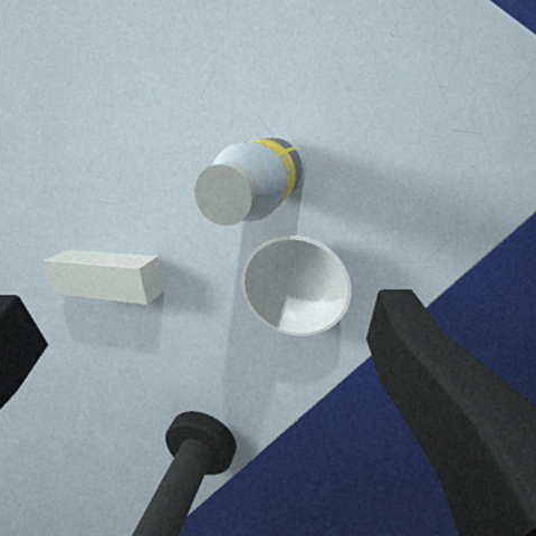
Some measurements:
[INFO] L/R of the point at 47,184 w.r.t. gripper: left
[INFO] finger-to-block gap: 26 cm
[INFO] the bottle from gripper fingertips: 9 cm
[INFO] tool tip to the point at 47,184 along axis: 25 cm
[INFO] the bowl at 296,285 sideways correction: right 5 cm
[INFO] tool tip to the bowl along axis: 16 cm
